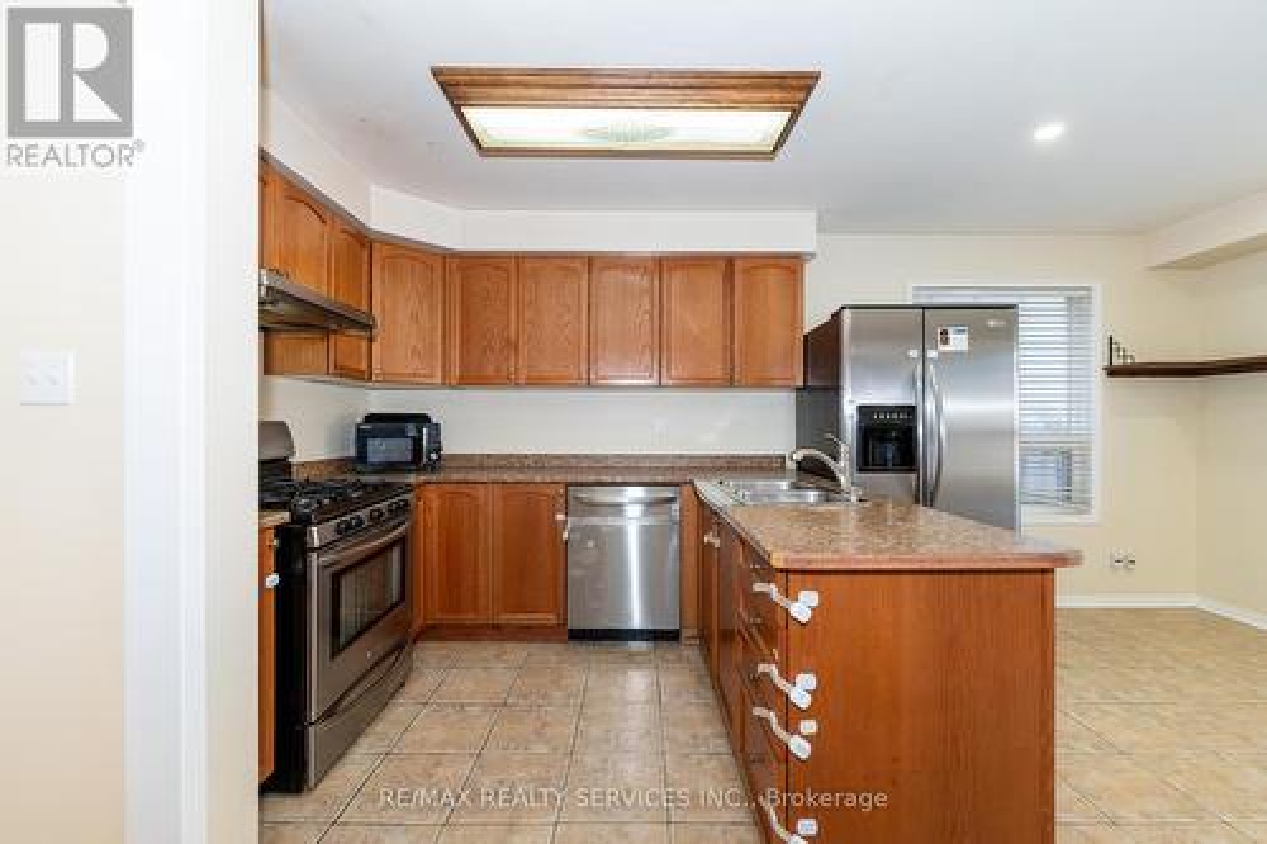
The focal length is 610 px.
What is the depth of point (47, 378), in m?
1.265
